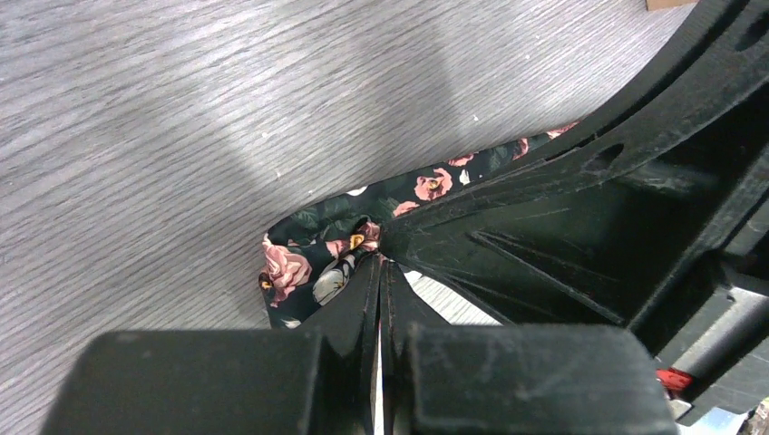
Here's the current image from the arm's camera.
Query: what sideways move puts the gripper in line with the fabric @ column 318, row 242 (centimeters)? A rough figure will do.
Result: 2 centimeters left
